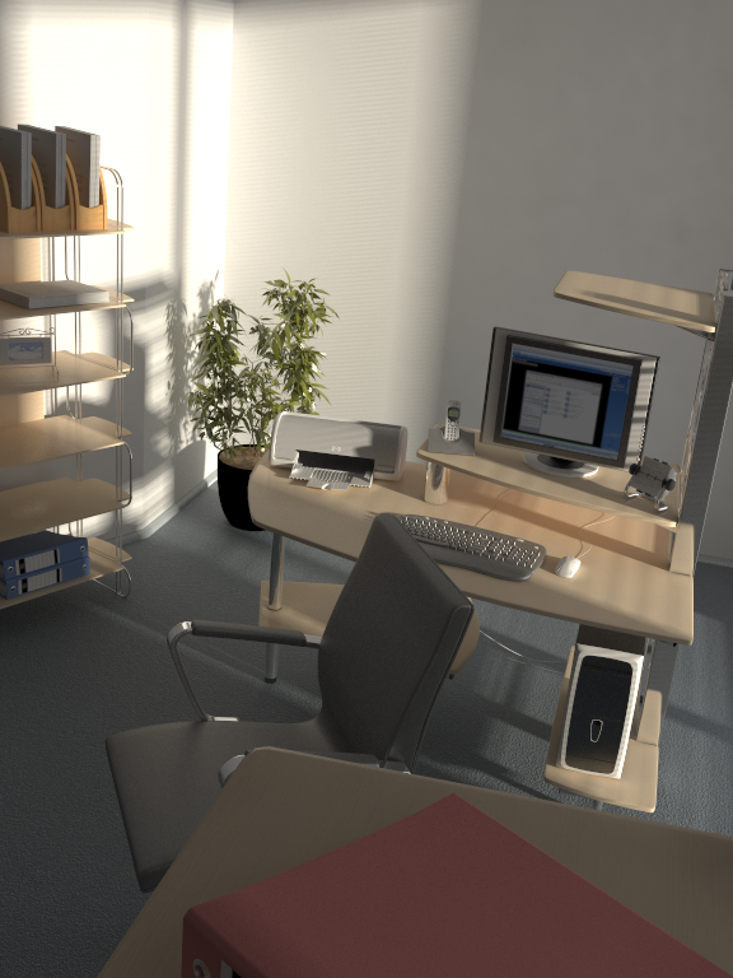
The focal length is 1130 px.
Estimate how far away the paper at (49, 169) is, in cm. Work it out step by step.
Opposite edges: (29, 125), (59, 207)
True size ≈ 28.5 cm
Size in the image = sqrt((59 - 29)^2 + (207 - 125)^2) = 87 px
Distance = focal length * true size / size in the image = 1130 * 28.5 / 87 = 370.2 cm
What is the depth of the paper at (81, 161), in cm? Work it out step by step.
Opposite edges: (67, 126), (94, 206)
True size ≈ 28.0 cm
Size in the image = sqrt((94 - 67)^2 + (206 - 126)^2) = 84 px
Distance = focal length * true size / size in the image = 1130 * 28.0 / 84 = 376.7 cm
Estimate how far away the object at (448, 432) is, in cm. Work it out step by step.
Opposite edges: (451, 400), (451, 454)
True size ≈ 17.2 cm
Size in the image = 454 - 400 = 54 px
Distance = focal length * true size / size in the image = 1130 * 17.2 / 54 = 359.9 cm
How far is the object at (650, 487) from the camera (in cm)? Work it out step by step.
Opposite edges: (649, 456), (631, 498)
True size ≈ 13.7 cm
Size in the image = sqrt((649 - 631)^2 + (498 - 456)^2) = 46 px
Distance = focal length * true size / size in the image = 1130 * 13.7 / 46 = 336.5 cm
